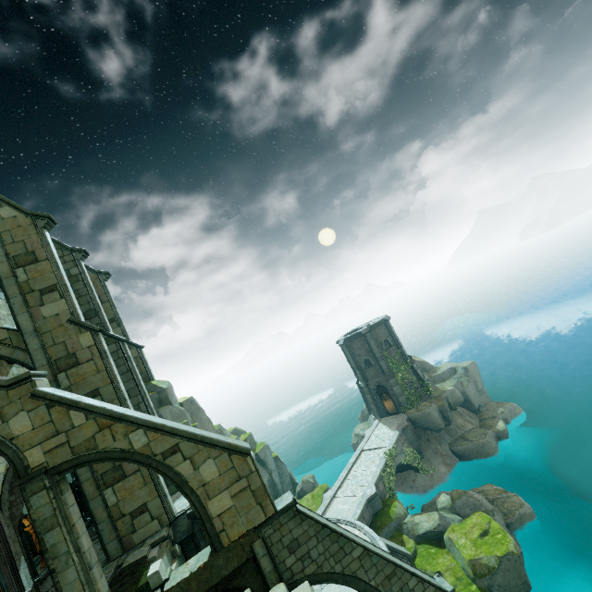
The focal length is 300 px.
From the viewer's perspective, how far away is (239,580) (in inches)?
377

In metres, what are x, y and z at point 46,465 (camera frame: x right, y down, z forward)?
(-7.59, 5.17, 9.01)

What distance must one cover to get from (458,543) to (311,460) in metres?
39.8

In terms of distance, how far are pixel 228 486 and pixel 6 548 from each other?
9507 millimetres

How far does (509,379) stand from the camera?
54.5 meters

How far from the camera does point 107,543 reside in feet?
39.7

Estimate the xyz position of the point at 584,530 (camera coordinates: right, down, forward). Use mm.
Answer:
(19849, 16153, 20391)

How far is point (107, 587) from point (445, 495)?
75.2ft

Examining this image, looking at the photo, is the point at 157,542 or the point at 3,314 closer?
the point at 157,542

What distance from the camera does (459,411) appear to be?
106ft

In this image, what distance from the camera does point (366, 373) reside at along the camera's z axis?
112 ft

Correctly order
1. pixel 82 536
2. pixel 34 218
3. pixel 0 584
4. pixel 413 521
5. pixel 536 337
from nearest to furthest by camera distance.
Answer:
pixel 82 536 < pixel 0 584 < pixel 34 218 < pixel 413 521 < pixel 536 337

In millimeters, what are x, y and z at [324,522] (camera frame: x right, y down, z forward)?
(1026, 8226, 10766)

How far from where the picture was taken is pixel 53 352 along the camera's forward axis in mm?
13312

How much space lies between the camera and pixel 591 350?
5178 centimetres

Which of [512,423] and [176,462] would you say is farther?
[512,423]

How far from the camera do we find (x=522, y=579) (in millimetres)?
15227

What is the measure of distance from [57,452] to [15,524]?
707 centimetres

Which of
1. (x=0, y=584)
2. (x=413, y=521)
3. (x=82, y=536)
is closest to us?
(x=82, y=536)

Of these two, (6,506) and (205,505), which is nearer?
(205,505)

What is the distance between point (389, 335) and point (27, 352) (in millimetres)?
31393

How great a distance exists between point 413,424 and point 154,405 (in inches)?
972

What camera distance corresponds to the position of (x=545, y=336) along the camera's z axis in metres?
60.3
